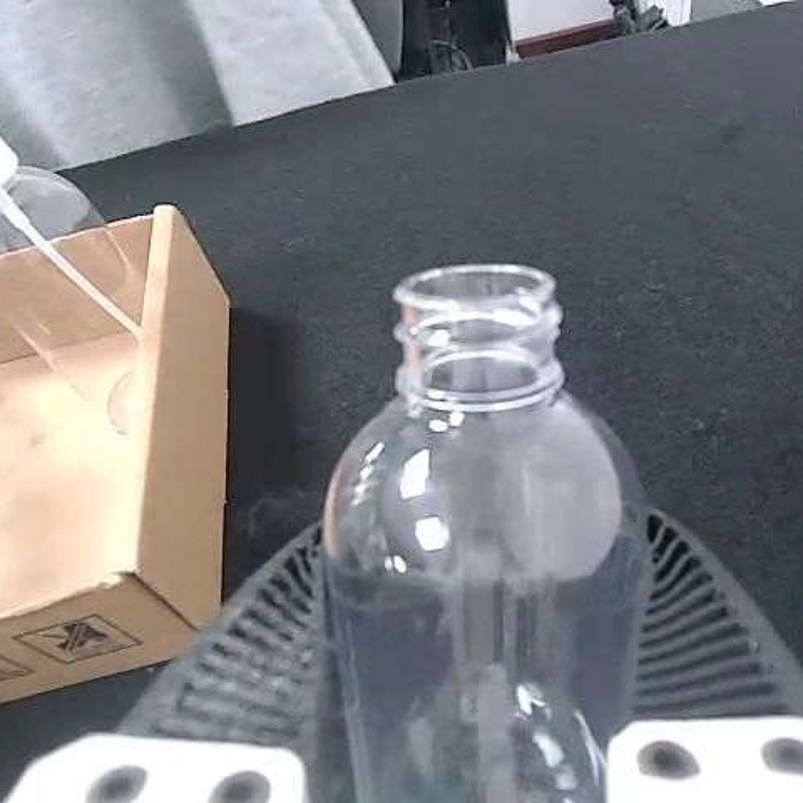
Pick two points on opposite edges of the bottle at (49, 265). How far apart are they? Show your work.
Real span ~ 4.4 cm
Opposite edges: (4, 320), (95, 211)
Apparent span = sqrt((95 - 4)**2 + (320 - 211)**2) = 142 px
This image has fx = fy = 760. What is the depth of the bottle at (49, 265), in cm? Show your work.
Distance from the camera = focal length * real span / apparent span = 760 * 4.4 / 142 = 23.5 cm
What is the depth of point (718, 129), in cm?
30.6
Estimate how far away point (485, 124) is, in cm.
33.7
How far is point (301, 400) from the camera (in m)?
0.268
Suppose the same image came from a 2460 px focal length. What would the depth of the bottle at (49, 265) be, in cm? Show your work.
Distance from the camera = focal length * real span / apparent span = 2460 * 4.4 / 142 = 76.2 cm
